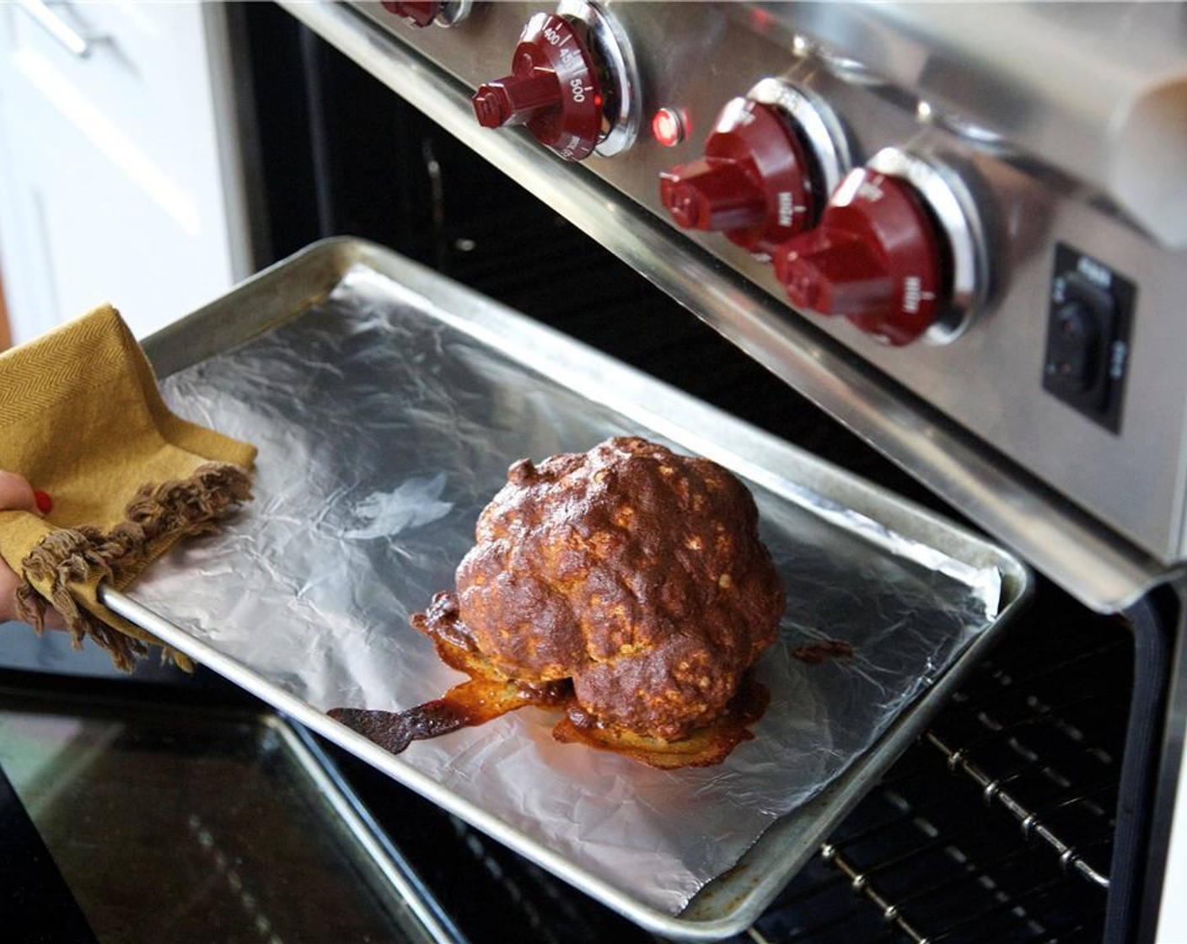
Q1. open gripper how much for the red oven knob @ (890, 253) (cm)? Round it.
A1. 7 centimetres

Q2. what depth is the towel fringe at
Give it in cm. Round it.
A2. 124 centimetres

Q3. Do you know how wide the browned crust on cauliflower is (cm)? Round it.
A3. 15 centimetres

